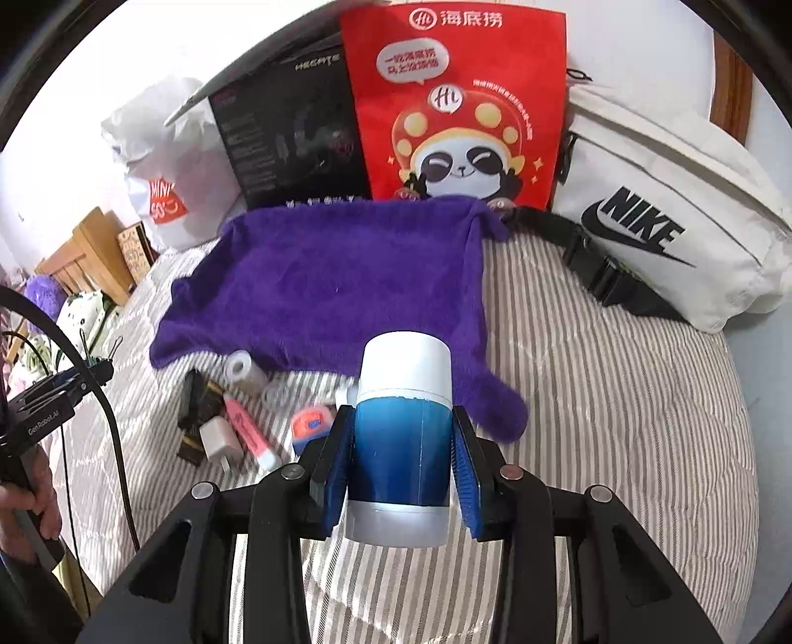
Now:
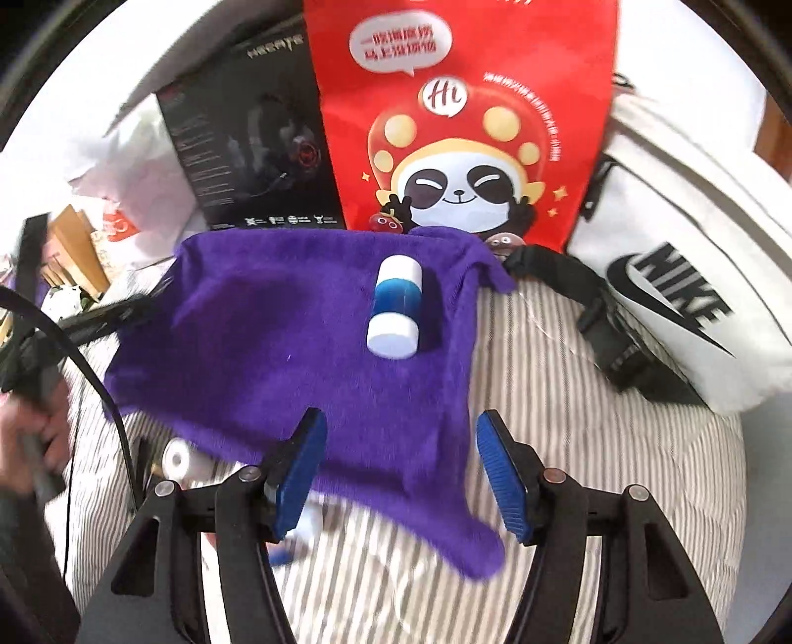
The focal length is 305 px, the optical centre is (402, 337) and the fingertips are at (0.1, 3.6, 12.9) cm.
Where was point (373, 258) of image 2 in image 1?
[398, 218]
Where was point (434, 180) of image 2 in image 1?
[442, 160]
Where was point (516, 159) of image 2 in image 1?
[501, 140]
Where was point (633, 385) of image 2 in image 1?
[616, 302]
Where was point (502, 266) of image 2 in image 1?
[499, 220]
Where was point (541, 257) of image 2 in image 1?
[529, 214]
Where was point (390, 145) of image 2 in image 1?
[408, 135]
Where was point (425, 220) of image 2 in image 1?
[437, 190]
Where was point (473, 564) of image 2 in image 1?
[506, 421]
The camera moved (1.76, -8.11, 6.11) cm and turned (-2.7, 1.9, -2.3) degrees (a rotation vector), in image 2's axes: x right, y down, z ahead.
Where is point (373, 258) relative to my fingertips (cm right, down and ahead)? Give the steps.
In image 1: (398, 218)
Lens distortion: too large to triangulate
Depth: about 26.7 cm
Right of the camera: about -2.6 cm
Down from the camera: about -7.1 cm
From the fingertips = (right, down, depth) - fingertips = (-2.6, -7.1, 26.7) - (0.1, 3.6, 12.9) = (-2.7, -10.7, 13.8) cm
If I closed now, would that point be between the fingertips? no
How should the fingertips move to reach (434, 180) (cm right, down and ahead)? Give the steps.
In image 1: (442, 160)
Lens distortion: too large to triangulate
Depth: about 23.2 cm
Right of the camera: about 2.8 cm
Down from the camera: about -13.2 cm
From the fingertips = (right, down, depth) - fingertips = (2.8, -13.2, 23.2) - (0.1, 3.6, 12.9) = (2.7, -16.8, 10.3) cm
If I closed now, would that point be between the fingertips? no
